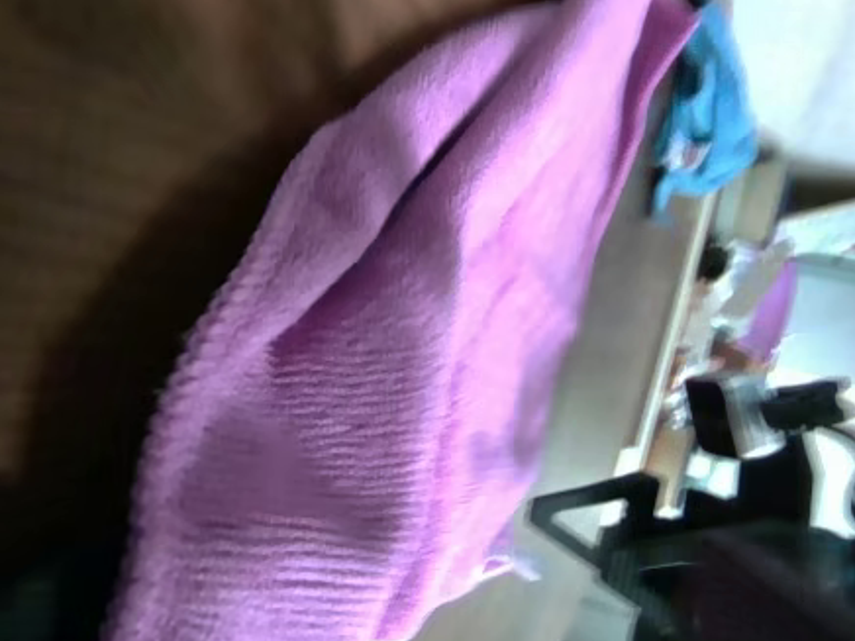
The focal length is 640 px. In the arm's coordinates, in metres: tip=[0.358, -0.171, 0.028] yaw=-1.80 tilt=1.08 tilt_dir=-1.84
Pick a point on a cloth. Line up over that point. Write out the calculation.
Cloth: pixel (338, 461)
Where the gripper would land: (331, 536)
Offset right in the picture ≈ 0.010 m
Offset up in the picture ≈ 0.005 m
Picture right, in the arm's axes = (cos(yaw), sin(yaw)) = (cos(-1.80), sin(-1.80)) = (-0.227, -0.974)
Picture up, in the arm's axes = (-sin(yaw), cos(yaw)) = (0.974, -0.227)
Move = offset right × picture right + offset up × picture up = 0.010 × (-0.227, -0.974) + 0.005 × (0.974, -0.227) = (0.003, -0.011) m
Goal = tip + move = (0.358, -0.171) + (0.003, -0.011) = (0.361, -0.182) m
Length of the move = √(0.003² + (-0.011)²) = 0.011 m
Lined up to begin with (within 0.02 m)? 0.011 < 0.02, so yes
